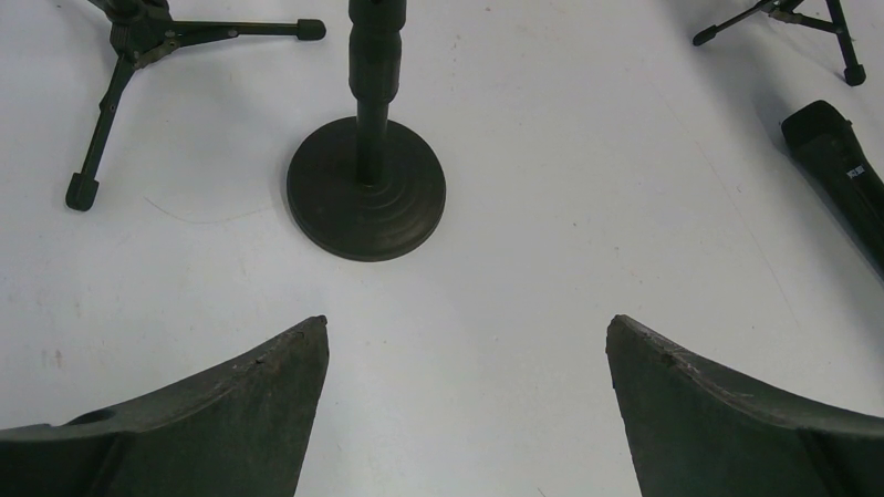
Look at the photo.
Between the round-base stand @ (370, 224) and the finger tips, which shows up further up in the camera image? the round-base stand @ (370, 224)
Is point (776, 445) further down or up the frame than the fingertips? down
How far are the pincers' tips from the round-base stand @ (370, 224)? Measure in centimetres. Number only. 19.1
